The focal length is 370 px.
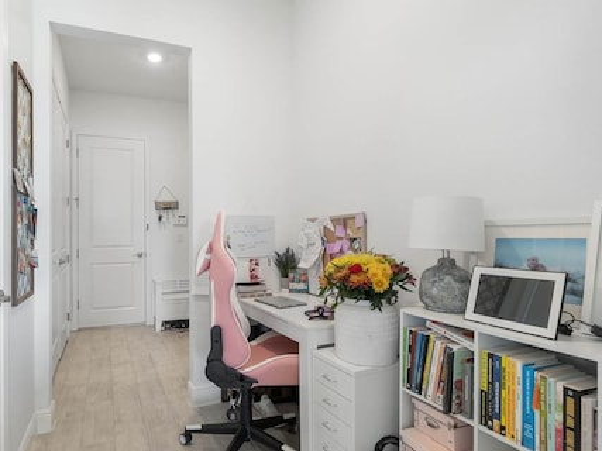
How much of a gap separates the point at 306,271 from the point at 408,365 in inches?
49.4

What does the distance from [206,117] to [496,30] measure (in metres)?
1.73

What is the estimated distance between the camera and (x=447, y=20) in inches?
71.6

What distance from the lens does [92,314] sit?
4072 mm

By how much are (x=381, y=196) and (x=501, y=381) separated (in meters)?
1.12

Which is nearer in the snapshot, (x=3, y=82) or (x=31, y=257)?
(x=3, y=82)

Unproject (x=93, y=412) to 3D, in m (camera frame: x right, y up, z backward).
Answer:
(-1.38, -1.24, -2.25)

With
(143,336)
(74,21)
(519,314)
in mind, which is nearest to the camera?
(519,314)

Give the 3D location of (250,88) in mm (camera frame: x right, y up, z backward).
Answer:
(-405, 1034, -2797)

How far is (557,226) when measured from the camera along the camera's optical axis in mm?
1416

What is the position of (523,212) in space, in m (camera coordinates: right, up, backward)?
(0.79, 0.05, -1.51)

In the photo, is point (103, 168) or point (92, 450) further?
point (103, 168)

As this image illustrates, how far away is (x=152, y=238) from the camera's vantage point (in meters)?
4.44

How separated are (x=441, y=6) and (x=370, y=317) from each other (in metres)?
1.45

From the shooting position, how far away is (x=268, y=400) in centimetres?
247

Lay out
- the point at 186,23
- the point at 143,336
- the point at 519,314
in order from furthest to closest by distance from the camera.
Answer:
the point at 143,336
the point at 186,23
the point at 519,314

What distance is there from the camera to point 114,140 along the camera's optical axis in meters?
4.25

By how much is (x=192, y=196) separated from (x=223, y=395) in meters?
1.43

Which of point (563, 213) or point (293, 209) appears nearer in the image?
point (563, 213)

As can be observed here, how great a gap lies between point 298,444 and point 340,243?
1207mm

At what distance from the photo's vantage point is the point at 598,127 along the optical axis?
1.34 m

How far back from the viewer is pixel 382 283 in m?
1.54

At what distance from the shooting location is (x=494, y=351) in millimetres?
1288
